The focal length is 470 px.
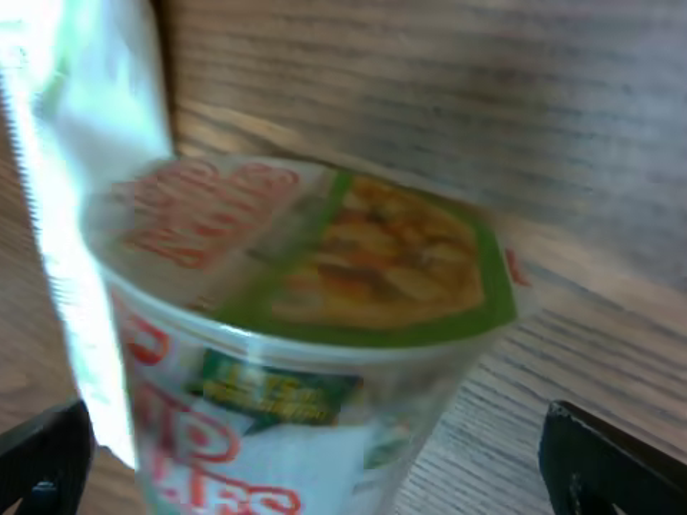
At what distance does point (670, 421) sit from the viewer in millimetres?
139

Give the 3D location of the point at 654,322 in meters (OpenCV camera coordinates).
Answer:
(0.087, 0.018, 0.135)

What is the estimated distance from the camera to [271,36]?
0.496 feet

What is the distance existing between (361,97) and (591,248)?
8.1cm

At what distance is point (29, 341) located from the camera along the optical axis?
22.3cm

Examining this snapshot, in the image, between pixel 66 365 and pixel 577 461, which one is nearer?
pixel 577 461

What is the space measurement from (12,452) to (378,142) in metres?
0.121

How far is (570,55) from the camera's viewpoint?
0.417 feet

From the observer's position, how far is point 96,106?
0.456 feet

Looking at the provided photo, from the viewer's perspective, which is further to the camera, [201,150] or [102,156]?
[201,150]

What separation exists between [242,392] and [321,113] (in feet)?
0.341

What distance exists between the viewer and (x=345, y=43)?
0.144 m

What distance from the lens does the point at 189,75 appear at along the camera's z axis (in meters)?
0.163

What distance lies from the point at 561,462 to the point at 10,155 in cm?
23.8

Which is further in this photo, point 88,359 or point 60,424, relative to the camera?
point 88,359

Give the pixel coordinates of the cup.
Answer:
(305, 344)

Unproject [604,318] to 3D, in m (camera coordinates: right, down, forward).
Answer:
(0.075, 0.018, 0.139)

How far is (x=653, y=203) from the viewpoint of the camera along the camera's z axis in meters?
0.129
